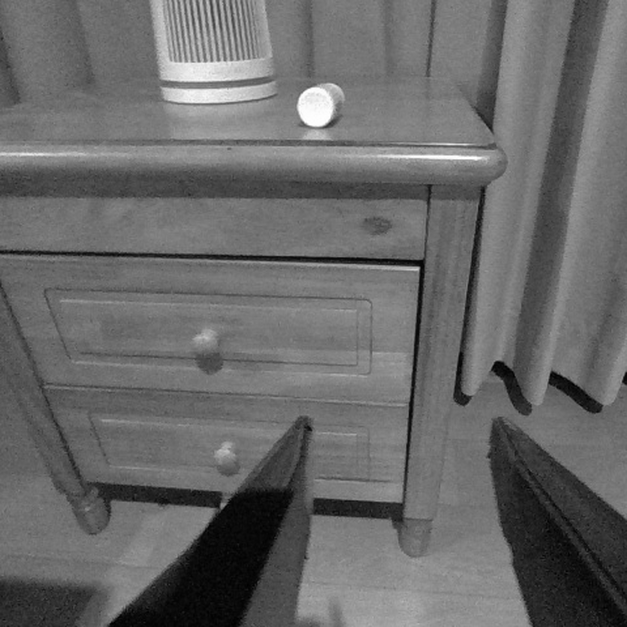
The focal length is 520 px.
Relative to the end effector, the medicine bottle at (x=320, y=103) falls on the left.
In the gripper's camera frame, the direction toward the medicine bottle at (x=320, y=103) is up.
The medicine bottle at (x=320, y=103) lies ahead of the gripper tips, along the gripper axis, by 14.6 inches.
